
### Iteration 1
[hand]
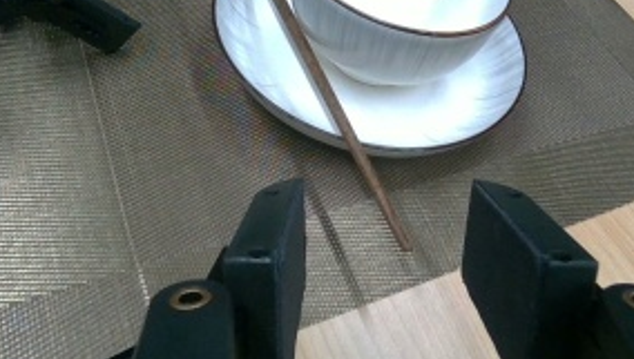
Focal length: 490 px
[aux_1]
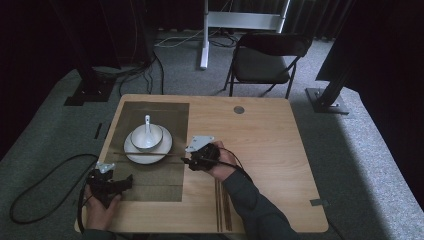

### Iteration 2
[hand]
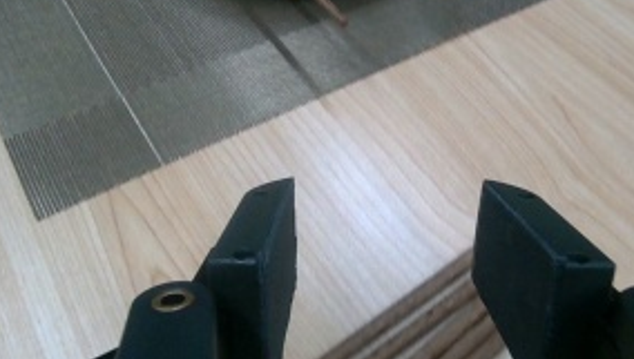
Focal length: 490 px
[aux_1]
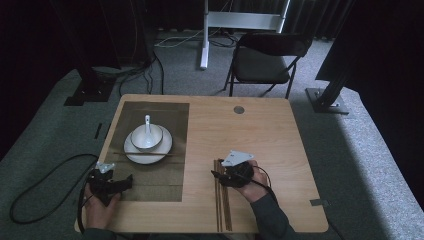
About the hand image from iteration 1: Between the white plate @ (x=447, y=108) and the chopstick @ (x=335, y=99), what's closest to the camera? the chopstick
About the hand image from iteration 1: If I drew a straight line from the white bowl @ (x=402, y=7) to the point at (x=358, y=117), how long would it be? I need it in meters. 0.064 m
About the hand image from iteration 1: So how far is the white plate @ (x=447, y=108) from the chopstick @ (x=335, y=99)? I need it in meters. 0.084 m
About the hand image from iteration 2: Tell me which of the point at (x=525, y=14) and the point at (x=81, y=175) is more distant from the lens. the point at (x=525, y=14)
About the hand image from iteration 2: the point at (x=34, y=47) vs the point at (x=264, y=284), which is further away the point at (x=34, y=47)
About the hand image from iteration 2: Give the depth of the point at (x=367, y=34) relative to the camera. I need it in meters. 0.286 m
